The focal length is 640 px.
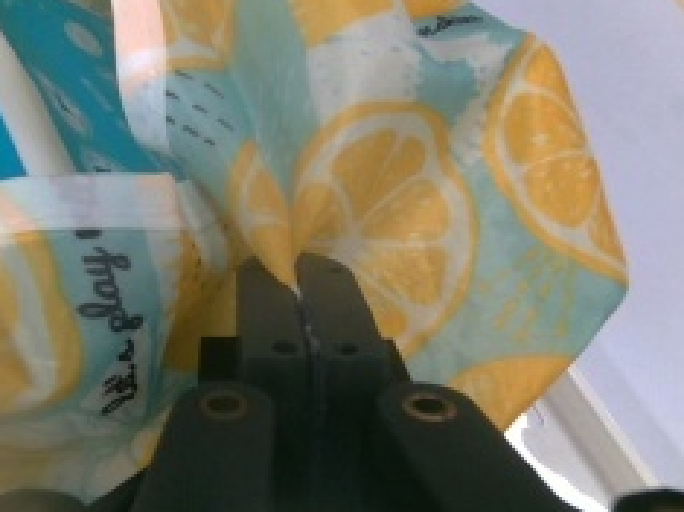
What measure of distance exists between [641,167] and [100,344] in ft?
1.04

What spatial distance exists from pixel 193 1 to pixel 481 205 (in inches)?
2.22

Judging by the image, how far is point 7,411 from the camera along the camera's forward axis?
2.76 inches

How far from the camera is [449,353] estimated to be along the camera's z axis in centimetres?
11.1

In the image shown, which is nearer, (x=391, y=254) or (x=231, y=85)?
(x=231, y=85)

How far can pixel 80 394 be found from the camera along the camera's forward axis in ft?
0.24

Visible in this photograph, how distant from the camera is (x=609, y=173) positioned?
334 mm

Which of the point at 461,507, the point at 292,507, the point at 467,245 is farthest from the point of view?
the point at 467,245

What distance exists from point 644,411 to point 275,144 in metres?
0.28

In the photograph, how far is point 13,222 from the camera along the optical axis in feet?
0.23

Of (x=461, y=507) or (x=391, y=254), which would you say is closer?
(x=461, y=507)

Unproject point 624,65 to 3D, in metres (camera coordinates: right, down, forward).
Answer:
(0.138, -0.095, 0.344)

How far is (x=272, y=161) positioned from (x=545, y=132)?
4.7 cm

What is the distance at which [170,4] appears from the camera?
7.9 centimetres

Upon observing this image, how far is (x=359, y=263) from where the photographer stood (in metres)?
0.11

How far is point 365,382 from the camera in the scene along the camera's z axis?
80 millimetres

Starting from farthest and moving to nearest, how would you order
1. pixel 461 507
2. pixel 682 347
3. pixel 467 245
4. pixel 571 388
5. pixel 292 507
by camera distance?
pixel 682 347, pixel 571 388, pixel 467 245, pixel 292 507, pixel 461 507

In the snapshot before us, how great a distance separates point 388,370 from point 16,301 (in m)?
0.05

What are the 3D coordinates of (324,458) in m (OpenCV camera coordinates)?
(-0.002, 0.026, 0.081)

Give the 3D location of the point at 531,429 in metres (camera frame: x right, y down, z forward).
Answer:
(0.086, 0.081, 0.310)

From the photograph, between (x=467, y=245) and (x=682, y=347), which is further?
(x=682, y=347)

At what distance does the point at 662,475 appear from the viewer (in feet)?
1.02
